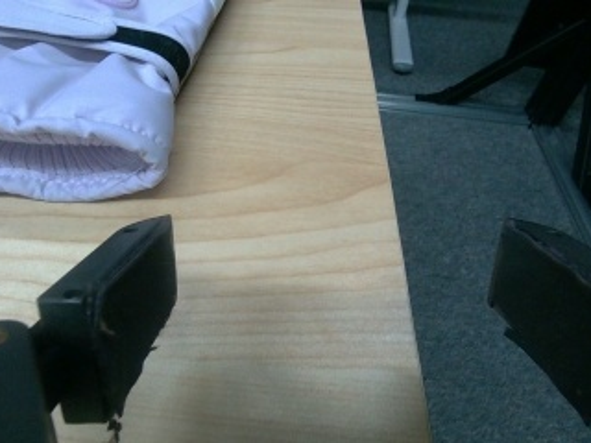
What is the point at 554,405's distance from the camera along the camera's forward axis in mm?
697

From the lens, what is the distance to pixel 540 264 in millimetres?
79

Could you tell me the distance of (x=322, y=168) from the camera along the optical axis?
16.7 cm

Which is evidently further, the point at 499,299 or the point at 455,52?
the point at 455,52

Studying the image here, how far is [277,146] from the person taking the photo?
17.4 cm

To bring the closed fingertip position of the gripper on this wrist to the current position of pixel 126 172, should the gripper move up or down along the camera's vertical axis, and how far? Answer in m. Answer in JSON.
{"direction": "up", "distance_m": 0.023}

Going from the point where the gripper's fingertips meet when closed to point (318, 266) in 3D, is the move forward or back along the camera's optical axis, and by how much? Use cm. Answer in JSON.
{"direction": "forward", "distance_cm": 2.4}

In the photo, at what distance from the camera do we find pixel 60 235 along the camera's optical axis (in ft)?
0.452

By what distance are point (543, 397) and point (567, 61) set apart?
86.7 cm

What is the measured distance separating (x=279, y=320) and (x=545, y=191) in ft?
3.662

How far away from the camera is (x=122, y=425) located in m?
0.101

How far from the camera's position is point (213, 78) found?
20.5cm

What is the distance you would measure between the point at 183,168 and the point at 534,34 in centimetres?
145.1

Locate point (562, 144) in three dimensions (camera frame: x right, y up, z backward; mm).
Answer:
(748, 215, -1122)

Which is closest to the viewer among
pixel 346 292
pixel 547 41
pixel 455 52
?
pixel 346 292

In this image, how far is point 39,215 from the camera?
0.143 meters

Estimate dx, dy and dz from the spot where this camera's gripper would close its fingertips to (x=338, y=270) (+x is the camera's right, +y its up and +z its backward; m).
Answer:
(0.006, -0.010, -0.023)

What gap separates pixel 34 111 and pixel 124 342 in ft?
0.326

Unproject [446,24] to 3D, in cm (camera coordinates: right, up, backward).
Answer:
(59.0, 77.1, -156.8)

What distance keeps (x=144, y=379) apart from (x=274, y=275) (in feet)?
0.159

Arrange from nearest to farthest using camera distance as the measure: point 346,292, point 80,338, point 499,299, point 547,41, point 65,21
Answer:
point 80,338, point 499,299, point 346,292, point 65,21, point 547,41

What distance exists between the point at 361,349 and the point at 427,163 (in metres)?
1.016

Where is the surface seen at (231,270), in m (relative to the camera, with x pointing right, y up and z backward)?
(-0.021, -0.016, -0.133)

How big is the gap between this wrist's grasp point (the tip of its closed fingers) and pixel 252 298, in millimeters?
32

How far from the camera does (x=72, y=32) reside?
0.154 metres

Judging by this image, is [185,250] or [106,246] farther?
[185,250]
